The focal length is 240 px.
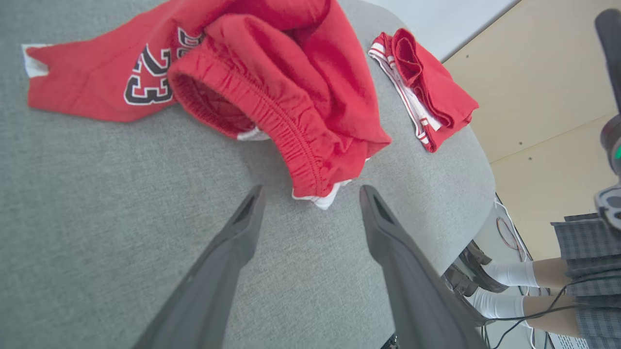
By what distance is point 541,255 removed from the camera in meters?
1.05

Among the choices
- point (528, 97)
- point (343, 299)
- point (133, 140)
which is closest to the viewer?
point (133, 140)

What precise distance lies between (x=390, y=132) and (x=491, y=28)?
1263 millimetres

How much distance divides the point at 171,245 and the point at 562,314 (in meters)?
0.94

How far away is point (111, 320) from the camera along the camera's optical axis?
109mm

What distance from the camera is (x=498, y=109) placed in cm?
112.2

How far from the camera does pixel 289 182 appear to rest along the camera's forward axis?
7.35 inches

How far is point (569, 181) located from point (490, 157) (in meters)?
0.32

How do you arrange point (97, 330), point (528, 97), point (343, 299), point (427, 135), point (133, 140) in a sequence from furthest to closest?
point (528, 97) → point (427, 135) → point (343, 299) → point (133, 140) → point (97, 330)

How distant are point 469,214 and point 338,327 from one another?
27.6cm

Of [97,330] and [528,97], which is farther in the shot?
[528,97]

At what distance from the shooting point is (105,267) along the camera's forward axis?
11.4cm

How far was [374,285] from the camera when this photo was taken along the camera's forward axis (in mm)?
199

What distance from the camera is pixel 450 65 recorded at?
49.36 inches

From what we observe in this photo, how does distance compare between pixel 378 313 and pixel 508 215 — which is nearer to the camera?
pixel 378 313

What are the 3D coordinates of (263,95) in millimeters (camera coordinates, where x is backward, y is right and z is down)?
(-130, -25, -40)

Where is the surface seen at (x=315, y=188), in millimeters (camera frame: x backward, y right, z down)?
(-142, 4, 13)

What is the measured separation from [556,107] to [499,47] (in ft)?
1.19

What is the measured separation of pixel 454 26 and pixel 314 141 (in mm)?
1168

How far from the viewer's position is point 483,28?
1.07 meters

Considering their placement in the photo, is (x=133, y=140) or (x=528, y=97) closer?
(x=133, y=140)

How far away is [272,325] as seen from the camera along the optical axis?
148mm

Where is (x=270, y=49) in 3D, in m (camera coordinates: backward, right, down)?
(-0.128, -0.021, -0.065)
